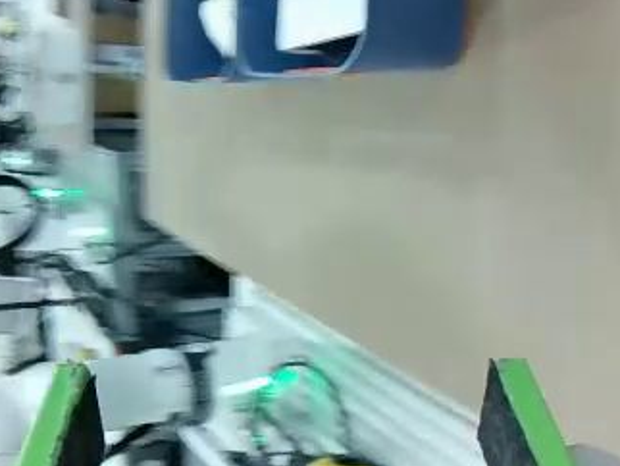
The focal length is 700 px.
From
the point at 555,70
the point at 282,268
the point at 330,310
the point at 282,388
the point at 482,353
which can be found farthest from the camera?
the point at 282,388

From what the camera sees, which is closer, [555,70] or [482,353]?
[555,70]

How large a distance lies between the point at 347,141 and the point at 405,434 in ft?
1.261

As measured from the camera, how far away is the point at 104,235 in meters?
2.016

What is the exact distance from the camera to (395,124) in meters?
0.557

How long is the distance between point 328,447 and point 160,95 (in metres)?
0.593

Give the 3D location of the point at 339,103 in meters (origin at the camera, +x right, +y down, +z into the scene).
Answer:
(0.028, -0.118, 0.625)

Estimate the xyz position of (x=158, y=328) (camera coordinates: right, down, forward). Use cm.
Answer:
(-46.8, 30.1, 212.9)

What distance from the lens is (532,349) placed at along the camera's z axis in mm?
445

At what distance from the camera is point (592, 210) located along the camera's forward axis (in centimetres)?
39.6

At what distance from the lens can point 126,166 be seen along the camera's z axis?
2.003 m

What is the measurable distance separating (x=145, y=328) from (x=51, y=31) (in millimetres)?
977

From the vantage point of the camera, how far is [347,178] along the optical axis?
62.2cm

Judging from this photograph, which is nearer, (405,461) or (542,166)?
(542,166)

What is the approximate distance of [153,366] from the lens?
3.323 feet

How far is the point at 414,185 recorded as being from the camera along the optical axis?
21.31 inches

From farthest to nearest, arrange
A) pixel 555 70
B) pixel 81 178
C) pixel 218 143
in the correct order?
pixel 81 178 > pixel 218 143 > pixel 555 70

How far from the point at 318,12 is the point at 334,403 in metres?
0.614

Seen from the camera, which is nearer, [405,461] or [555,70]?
[555,70]

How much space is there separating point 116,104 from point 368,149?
3401 mm

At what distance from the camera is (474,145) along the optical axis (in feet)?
1.569

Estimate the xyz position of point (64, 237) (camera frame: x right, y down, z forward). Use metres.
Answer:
(-0.731, 0.020, 1.993)

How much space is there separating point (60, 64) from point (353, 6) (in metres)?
1.701
